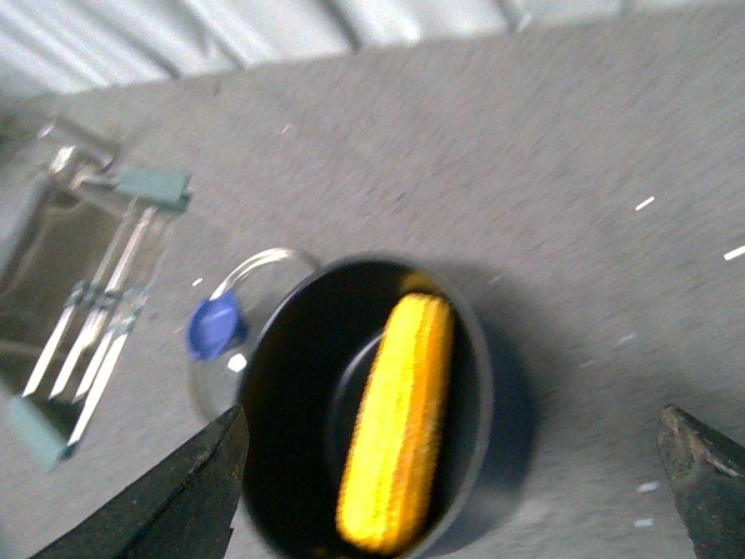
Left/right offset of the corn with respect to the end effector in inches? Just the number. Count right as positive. -0.5
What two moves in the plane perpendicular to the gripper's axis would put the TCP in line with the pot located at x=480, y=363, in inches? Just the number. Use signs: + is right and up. [1.1, -2.6]
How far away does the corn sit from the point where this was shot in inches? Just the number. 11.2
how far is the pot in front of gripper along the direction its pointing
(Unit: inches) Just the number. 4.3
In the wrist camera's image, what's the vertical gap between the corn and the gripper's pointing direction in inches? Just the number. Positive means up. -5.2
